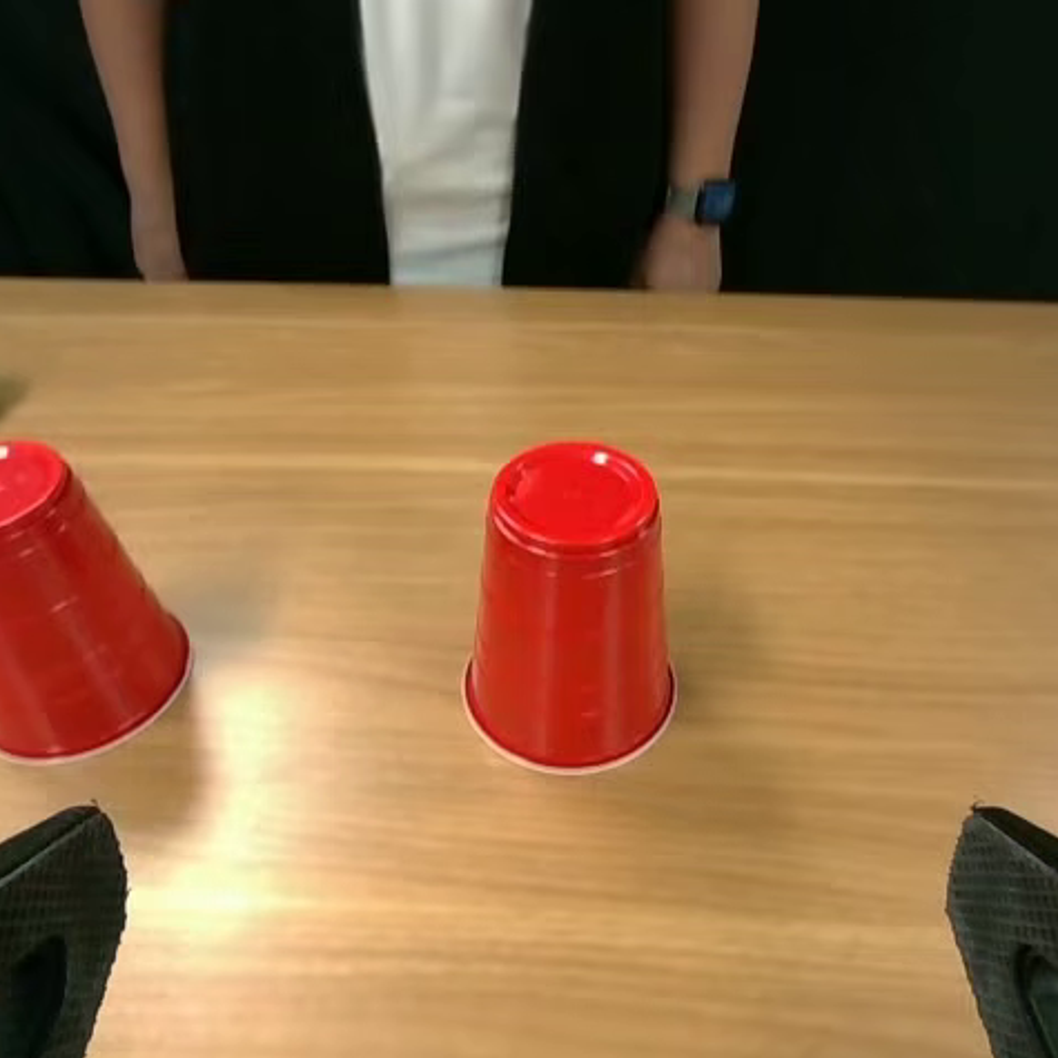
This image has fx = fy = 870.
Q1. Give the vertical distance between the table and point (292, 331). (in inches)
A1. Its height is 0.0 inches.

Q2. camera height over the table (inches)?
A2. It's 12.4 inches up.

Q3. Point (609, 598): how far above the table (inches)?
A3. It's 3.5 inches up.

